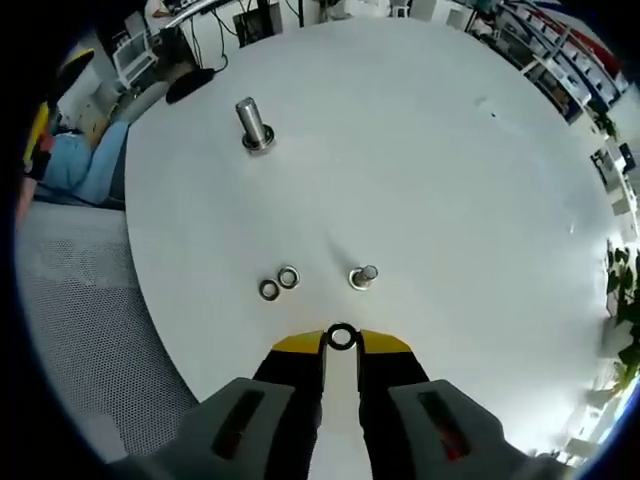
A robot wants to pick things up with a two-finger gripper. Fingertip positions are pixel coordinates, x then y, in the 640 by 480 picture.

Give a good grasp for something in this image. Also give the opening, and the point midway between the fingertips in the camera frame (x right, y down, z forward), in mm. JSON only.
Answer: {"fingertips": [[230, 136], [277, 116]], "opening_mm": 52, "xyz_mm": [-83, -115, 181]}

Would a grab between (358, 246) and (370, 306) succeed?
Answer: Yes

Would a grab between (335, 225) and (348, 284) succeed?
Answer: No

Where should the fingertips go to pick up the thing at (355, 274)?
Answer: [[354, 259], [369, 295]]

